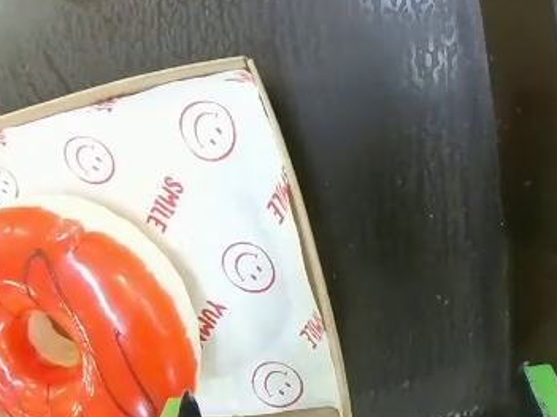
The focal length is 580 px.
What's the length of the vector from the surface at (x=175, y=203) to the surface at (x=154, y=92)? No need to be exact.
around 3 cm
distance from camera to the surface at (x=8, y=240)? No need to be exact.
around 16 cm
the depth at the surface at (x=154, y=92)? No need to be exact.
around 16 cm
